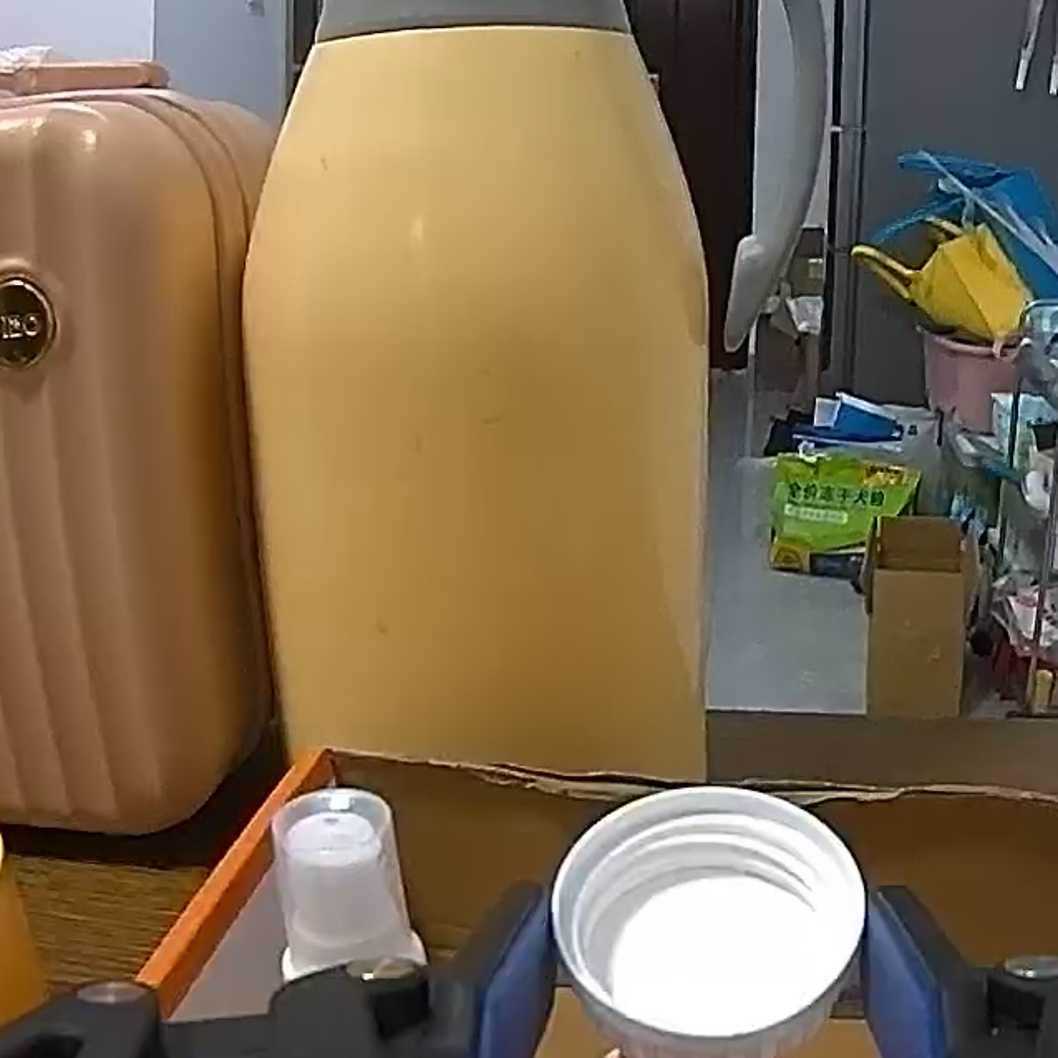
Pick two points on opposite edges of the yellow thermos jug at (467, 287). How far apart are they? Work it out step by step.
Actual span ≈ 14.4 cm
Edges: (248, 266), (757, 316)
Span in the image = sqrt((757 - 248)^2 + (316 - 266)^2) = 511 px
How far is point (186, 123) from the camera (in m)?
0.33
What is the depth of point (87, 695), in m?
0.34
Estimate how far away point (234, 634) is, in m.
0.35
